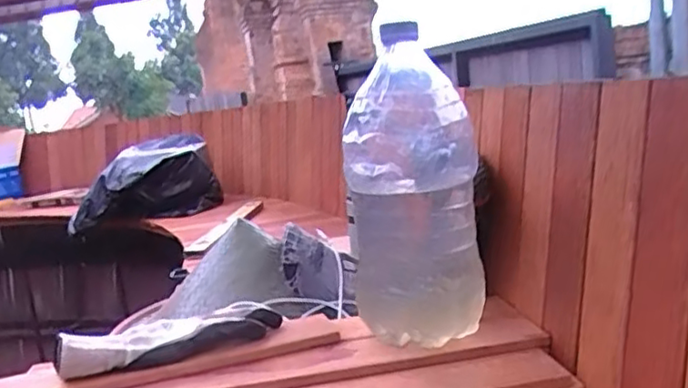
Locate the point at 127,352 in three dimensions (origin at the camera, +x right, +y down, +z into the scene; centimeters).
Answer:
(-20.3, 14.8, 60.0)

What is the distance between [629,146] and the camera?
0.470m

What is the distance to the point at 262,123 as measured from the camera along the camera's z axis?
7.525 ft

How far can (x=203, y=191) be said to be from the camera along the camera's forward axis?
6.881 feet

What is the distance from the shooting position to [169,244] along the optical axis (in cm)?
275.2

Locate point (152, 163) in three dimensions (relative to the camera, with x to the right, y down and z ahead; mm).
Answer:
(-625, -100, 2089)

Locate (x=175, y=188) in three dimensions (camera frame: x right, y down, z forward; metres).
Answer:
(-0.555, -0.016, 2.104)

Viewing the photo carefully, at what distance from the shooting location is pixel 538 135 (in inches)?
25.28

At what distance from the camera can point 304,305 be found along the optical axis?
2.757ft

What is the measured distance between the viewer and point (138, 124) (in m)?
2.743

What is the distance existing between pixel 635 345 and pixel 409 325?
0.197m

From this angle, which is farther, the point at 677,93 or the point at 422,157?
the point at 422,157

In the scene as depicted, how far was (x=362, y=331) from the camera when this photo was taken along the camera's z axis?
665mm

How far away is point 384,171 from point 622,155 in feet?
0.667

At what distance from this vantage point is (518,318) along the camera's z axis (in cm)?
65.9

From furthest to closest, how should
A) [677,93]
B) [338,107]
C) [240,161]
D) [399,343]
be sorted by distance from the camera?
[240,161] → [338,107] → [399,343] → [677,93]

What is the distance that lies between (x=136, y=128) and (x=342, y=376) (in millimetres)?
2366

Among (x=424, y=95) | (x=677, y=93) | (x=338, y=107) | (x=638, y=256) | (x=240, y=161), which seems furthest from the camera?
(x=240, y=161)

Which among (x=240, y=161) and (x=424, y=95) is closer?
(x=424, y=95)

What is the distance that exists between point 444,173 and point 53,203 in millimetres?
2461

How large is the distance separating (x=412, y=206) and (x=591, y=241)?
15.8 centimetres

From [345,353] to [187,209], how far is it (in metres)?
1.542

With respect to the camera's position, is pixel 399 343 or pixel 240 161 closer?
pixel 399 343
